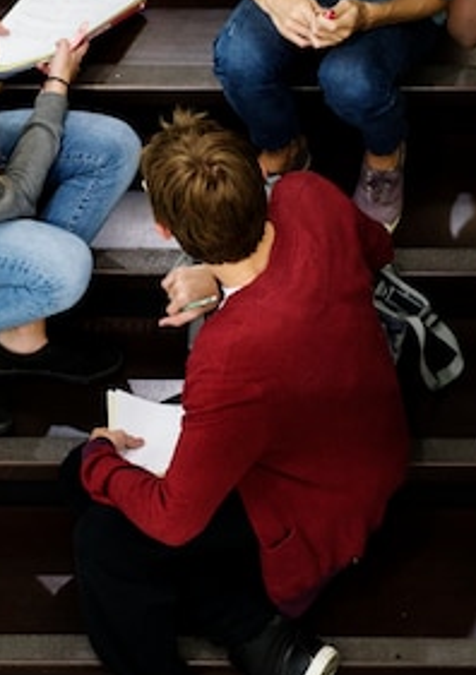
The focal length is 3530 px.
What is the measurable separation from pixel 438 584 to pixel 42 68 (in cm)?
122

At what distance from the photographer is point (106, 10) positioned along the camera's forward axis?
268 inches

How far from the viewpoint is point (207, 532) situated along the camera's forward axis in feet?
19.6

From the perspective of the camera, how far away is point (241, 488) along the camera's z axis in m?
5.84

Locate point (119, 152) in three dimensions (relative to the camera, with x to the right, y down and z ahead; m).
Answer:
(-0.22, -0.34, 6.45)

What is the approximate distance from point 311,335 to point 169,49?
5.77 ft

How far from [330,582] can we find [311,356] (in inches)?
52.3

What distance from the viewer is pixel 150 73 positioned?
6.86 m

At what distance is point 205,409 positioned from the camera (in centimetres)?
529

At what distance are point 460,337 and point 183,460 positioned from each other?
1632 mm

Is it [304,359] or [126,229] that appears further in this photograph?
[126,229]

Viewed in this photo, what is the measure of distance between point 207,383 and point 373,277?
102cm

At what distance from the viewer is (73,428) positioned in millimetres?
6693

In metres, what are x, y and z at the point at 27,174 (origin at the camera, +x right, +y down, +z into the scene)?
(-0.36, -0.28, 6.10)

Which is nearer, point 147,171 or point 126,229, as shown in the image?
point 147,171

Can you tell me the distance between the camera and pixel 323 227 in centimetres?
547

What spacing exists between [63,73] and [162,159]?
1.32 m

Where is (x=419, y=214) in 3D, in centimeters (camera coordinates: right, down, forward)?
(36, -24, 696)

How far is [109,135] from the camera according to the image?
21.1ft

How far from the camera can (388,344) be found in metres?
6.23

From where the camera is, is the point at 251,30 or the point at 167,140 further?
the point at 251,30
